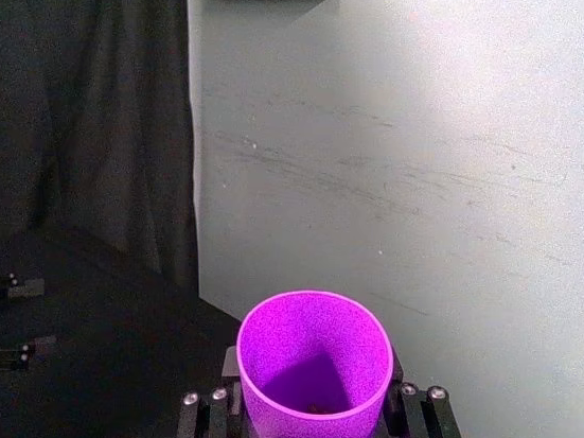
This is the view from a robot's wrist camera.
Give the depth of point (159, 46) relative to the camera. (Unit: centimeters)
87.1 centimeters
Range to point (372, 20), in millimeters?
684 millimeters
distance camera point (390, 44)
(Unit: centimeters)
67.7 centimeters
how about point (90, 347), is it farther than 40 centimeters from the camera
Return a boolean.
true
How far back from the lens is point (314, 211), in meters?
0.853 meters
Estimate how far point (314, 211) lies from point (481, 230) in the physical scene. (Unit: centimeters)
31.7 centimeters
